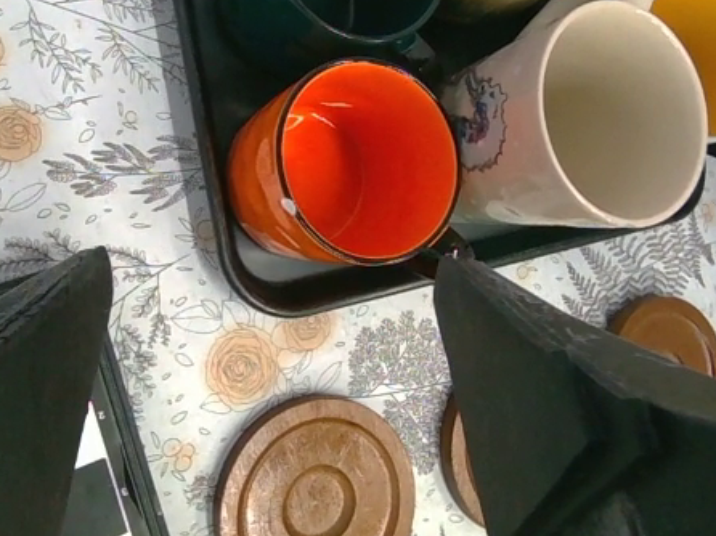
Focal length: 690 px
Operator: Imagine a barrier running down the left edge of the frame. Which would be nearer to it sideways, the orange ceramic mug at (344, 169) or the tall cream mug at (577, 109)?
Robot: the orange ceramic mug
Operator: Starting at the orange ceramic mug at (344, 169) and applying the offset to the tall cream mug at (577, 109) twice, on which side of the tall cream mug at (577, 109) do you land, left or right?
Robot: right
